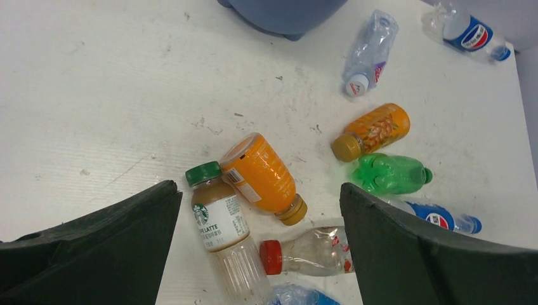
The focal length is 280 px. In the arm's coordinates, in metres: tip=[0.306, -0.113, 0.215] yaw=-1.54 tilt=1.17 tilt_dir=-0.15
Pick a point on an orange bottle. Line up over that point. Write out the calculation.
Orange bottle: at (252, 166)
Where the gripper would land: (205, 205)
Error right in the picture ≈ 0.047 m
Error up in the picture ≈ 0.043 m
Picture right, in the arm's axes = (cos(yaw), sin(yaw)) = (cos(-1.54), sin(-1.54)) = (0.031, -1.000)
Picture up, in the arm's axes = (-sin(yaw), cos(yaw)) = (1.000, 0.031)
Move = error right * picture right + error up * picture up = 0.047 * (0.031, -1.000) + 0.043 * (1.000, 0.031) = (0.044, -0.046) m
Goal = tip + move = (0.306, -0.113) + (0.044, -0.046) = (0.350, -0.159) m
Distance to move = sqrt(0.044^2 + (-0.046)^2) = 0.064 m
Lined up before the move (within 0.02 m)? 0.064 >= 0.02, so no
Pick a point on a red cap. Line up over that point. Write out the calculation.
Red cap: at (269, 246)
Where the gripper would land: (205, 205)
Error right in the picture ≈ 0.083 m
Error up in the picture ≈ -0.044 m
Picture right, in the arm's axes = (cos(yaw), sin(yaw)) = (cos(-1.54), sin(-1.54)) = (0.031, -1.000)
Picture up, in the arm's axes = (-sin(yaw), cos(yaw)) = (1.000, 0.031)
Move = error right * picture right + error up * picture up = 0.083 * (0.031, -1.000) + (-0.044) * (1.000, 0.031) = (-0.041, -0.084) m
Goal = tip + move = (0.306, -0.113) + (-0.041, -0.084) = (0.265, -0.197) m
Distance to move = sqrt((-0.041)^2 + (-0.084)^2) = 0.093 m
Lined up before the move (within 0.02 m)? 0.093 >= 0.02, so no
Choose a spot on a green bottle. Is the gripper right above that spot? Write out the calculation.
Green bottle: at (387, 175)
Where the gripper would land: (205, 205)
Error right in the picture ≈ 0.236 m
Error up in the picture ≈ 0.048 m
Picture right, in the arm's axes = (cos(yaw), sin(yaw)) = (cos(-1.54), sin(-1.54)) = (0.031, -1.000)
Picture up, in the arm's axes = (-sin(yaw), cos(yaw)) = (1.000, 0.031)
Move = error right * picture right + error up * picture up = 0.236 * (0.031, -1.000) + 0.048 * (1.000, 0.031) = (0.055, -0.235) m
Goal = tip + move = (0.306, -0.113) + (0.055, -0.235) = (0.361, -0.348) m
Distance to move = sqrt(0.055^2 + (-0.235)^2) = 0.241 m
Lined up (within 0.02 m)? 0.241 >= 0.02, so no
